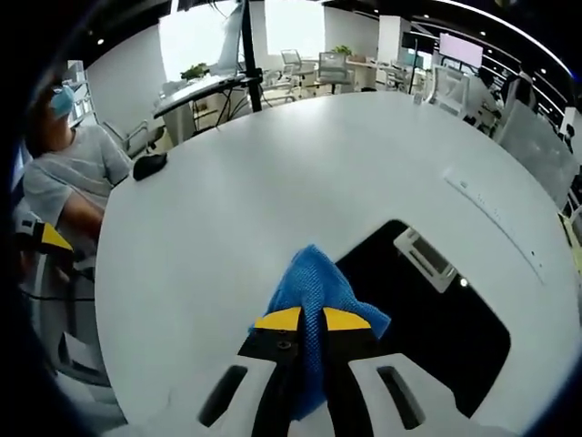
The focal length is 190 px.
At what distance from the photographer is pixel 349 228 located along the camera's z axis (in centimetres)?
20.4

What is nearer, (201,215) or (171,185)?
(201,215)

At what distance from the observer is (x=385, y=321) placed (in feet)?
0.341

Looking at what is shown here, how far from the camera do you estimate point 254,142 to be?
0.340m

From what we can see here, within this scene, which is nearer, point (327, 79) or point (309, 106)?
point (309, 106)

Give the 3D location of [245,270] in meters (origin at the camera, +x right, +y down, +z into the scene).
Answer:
(-0.054, 0.047, 0.178)

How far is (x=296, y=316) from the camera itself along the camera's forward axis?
0.320ft

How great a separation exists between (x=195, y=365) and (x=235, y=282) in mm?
94

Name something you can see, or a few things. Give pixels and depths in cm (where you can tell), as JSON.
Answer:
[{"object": "blue cleaning cloth", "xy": [313, 282], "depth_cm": 12.3}, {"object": "white round table", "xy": [273, 182], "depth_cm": 25.8}, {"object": "dark rectangular mirror", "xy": [427, 314]}, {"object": "black mouse", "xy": [150, 165], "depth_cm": 31.0}]

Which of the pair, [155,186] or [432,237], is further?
[155,186]

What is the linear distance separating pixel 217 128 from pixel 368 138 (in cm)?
36.5

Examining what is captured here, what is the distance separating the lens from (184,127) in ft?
4.951

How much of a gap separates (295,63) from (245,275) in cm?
421.0

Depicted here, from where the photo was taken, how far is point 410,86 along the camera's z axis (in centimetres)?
270.7

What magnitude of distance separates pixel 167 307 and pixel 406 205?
0.305 m

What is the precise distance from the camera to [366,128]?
367 millimetres

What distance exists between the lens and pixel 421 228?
0.197m

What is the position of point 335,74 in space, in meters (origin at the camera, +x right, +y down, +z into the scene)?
(0.596, -2.598, 2.602)
